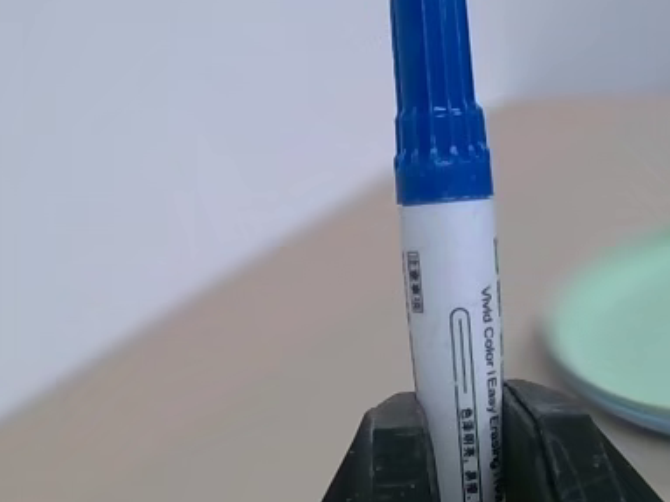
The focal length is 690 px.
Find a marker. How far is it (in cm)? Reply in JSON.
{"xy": [445, 177], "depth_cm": 8.6}
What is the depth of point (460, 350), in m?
0.090
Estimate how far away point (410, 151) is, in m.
0.088
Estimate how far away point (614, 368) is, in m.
0.361
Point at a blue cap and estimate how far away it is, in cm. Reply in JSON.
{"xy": [439, 119], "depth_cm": 8.6}
